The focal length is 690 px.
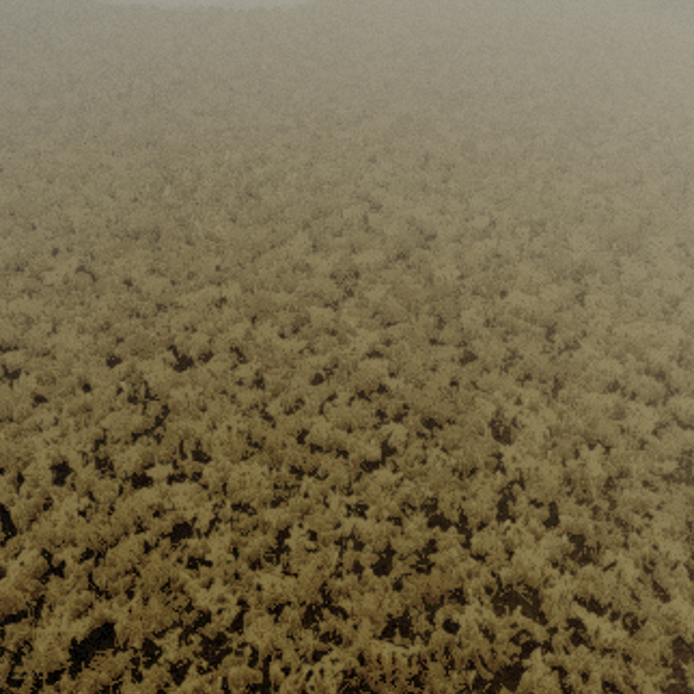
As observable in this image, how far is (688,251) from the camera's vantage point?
17132 millimetres

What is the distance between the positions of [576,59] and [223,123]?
1623cm

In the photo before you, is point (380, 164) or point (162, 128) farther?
point (162, 128)

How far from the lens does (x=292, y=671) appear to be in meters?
9.71

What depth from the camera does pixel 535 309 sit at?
14.8 metres

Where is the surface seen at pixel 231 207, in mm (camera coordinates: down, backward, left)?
(-3863, -18476, 3169)

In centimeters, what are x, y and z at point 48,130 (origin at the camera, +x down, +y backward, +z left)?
(-758, -2299, 1043)

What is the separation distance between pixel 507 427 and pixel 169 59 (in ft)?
75.2

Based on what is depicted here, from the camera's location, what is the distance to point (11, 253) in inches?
654

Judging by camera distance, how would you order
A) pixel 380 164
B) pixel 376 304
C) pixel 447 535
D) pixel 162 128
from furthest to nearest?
pixel 162 128, pixel 380 164, pixel 376 304, pixel 447 535

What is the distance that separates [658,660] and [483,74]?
22546 mm

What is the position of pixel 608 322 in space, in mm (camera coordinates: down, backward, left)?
(-602, -14559, -5446)

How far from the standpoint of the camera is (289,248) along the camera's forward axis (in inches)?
652

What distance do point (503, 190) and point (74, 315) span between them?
11859 mm

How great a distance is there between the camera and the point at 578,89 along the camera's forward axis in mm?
25599

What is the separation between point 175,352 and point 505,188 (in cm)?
1046

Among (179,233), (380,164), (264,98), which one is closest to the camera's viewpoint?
(179,233)

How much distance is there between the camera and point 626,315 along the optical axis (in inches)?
582

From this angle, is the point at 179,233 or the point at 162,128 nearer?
the point at 179,233

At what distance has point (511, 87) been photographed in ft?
83.3

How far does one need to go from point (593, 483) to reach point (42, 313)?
37.5 feet

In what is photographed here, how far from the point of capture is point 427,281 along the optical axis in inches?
633

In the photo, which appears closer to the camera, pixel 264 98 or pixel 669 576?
pixel 669 576
